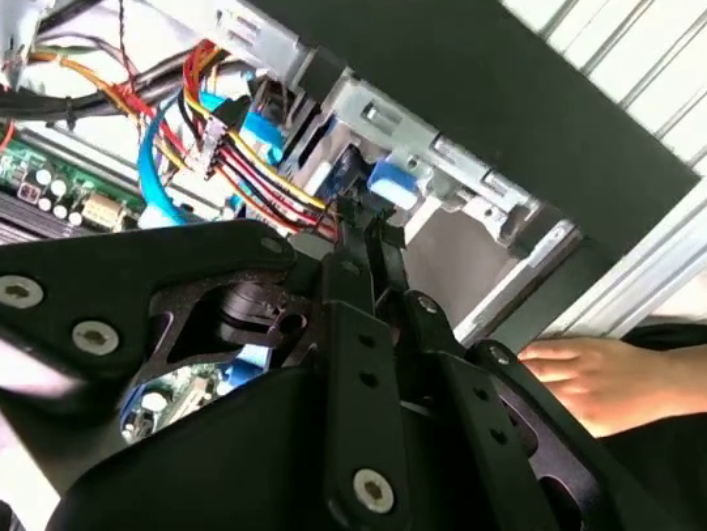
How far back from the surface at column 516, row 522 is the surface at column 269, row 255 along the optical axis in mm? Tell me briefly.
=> Around 38 millimetres, I think.
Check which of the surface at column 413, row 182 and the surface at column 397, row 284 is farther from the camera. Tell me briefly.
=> That's the surface at column 413, row 182.
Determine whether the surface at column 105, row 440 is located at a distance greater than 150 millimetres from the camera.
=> No
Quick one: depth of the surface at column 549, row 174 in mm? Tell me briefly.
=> The surface at column 549, row 174 sits about 167 millimetres away.
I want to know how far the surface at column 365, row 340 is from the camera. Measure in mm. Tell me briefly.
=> I'd say 94 millimetres.
